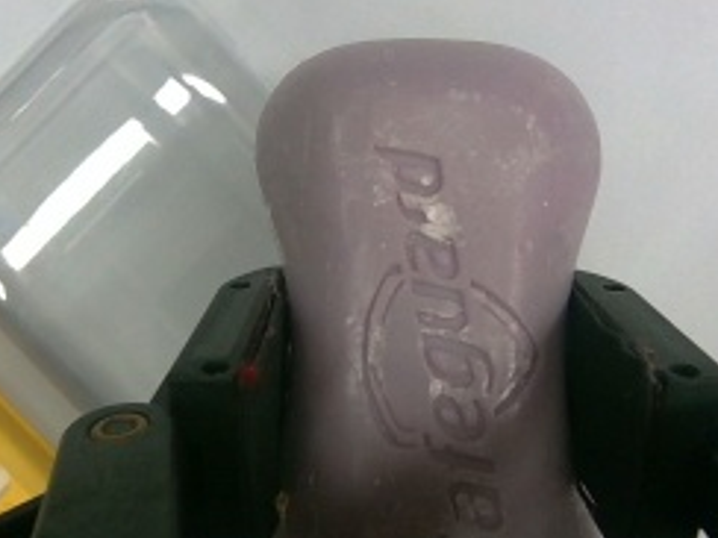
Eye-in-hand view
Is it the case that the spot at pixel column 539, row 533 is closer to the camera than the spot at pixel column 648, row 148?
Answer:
Yes.
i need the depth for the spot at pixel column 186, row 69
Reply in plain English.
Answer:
The estimated depth of the spot at pixel column 186, row 69 from the camera is 171 millimetres.
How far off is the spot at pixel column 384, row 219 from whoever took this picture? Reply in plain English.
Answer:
The spot at pixel column 384, row 219 sits 84 millimetres from the camera.
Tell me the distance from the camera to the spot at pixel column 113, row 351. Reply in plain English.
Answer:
The spot at pixel column 113, row 351 appears at a camera distance of 176 millimetres.
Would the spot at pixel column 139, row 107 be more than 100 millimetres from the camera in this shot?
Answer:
Yes.
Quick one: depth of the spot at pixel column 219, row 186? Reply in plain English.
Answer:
As far as I can tell, the spot at pixel column 219, row 186 is 173 millimetres from the camera.
